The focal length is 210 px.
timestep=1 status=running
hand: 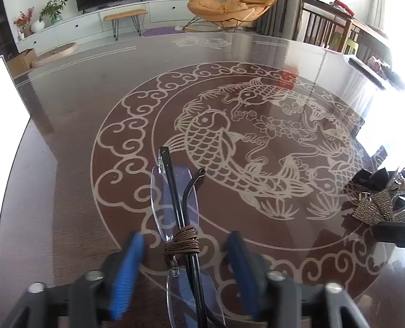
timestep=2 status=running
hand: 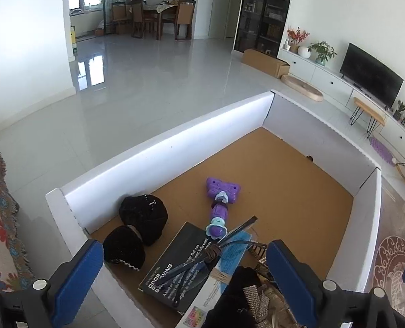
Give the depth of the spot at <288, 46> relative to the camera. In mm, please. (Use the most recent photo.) 2468 millimetres
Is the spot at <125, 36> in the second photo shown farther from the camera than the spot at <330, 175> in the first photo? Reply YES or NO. YES
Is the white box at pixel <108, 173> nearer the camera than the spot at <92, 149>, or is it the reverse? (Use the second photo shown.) the white box at pixel <108, 173>
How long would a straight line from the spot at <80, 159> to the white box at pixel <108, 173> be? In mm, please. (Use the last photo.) 976 millimetres
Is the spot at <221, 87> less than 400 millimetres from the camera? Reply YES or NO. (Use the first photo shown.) YES
